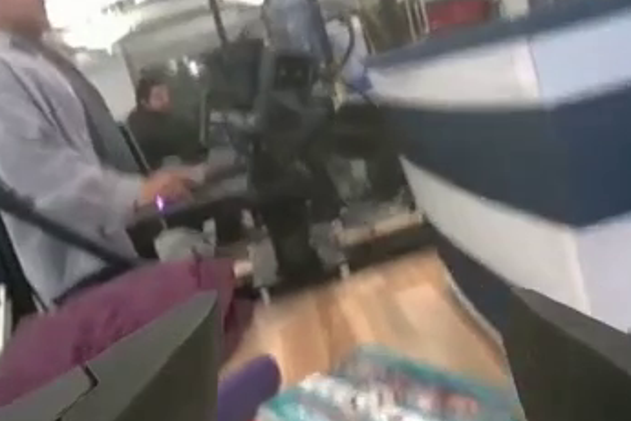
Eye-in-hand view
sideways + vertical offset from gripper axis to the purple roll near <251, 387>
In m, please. 0.058 left, 0.257 down
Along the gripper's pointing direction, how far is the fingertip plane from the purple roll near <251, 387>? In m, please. 0.315
